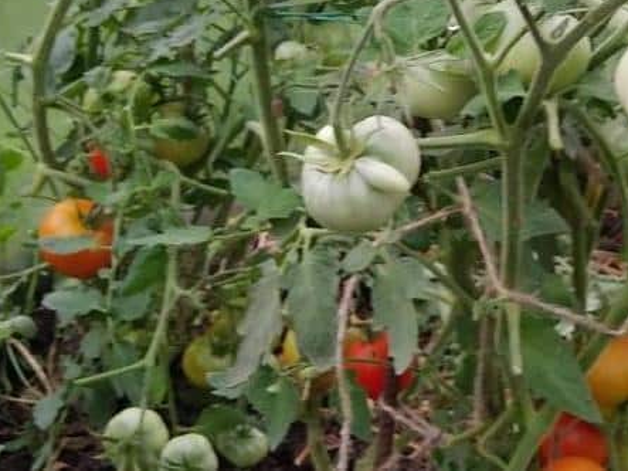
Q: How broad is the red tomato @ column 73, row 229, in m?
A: About 0.07 meters, judging by the image.
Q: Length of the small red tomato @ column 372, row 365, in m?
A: around 0.05 meters
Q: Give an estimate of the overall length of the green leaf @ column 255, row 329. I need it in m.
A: Roughly 0.08 meters.
